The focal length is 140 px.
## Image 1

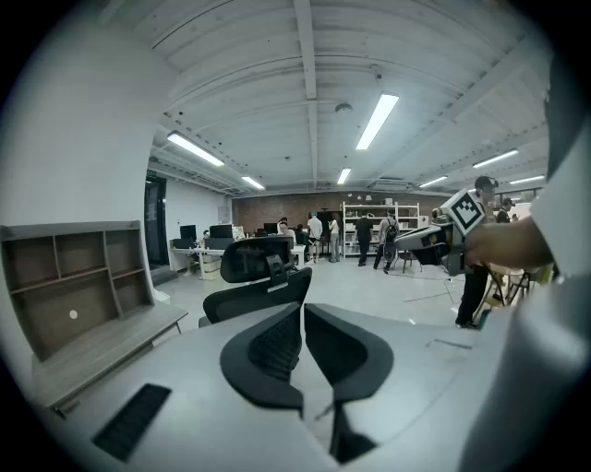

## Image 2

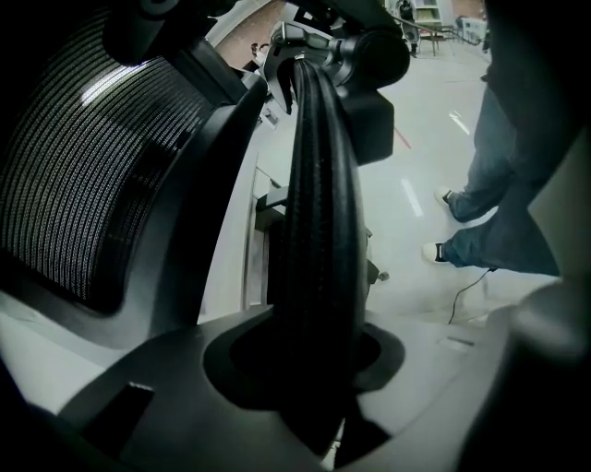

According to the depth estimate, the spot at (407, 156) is 0.93 meters from the camera.
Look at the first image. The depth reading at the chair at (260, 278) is 0.56 meters.
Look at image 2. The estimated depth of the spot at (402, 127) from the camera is 1.00 meters.
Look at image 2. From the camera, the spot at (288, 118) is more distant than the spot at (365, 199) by 1.25 meters.
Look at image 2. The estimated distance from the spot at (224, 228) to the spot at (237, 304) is 0.44 meters.
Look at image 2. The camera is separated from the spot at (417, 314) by 0.65 meters.
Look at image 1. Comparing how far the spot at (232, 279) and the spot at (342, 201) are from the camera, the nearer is the spot at (232, 279).
